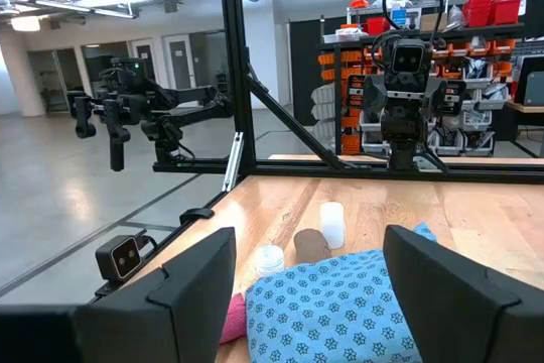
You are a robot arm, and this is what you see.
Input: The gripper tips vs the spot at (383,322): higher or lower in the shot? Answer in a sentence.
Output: In the shot, the gripper tips appear higher than the spot at (383,322).
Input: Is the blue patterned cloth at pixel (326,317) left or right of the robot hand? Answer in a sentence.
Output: The blue patterned cloth at pixel (326,317) is positioned to the gripper's right.
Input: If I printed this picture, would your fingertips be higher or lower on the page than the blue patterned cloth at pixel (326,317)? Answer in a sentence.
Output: In the picture, the fingertips appear higher than the blue patterned cloth at pixel (326,317).
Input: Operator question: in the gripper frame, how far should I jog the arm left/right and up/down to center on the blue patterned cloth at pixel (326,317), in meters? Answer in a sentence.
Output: To line the gripper up with the blue patterned cloth at pixel (326,317) in its own frame, it should move 0.031 m to the right and 0.145 m down.
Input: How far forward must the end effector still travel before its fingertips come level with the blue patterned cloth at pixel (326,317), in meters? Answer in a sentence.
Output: The approach depth from the fingertips to the blue patterned cloth at pixel (326,317) is about 0.119 m.
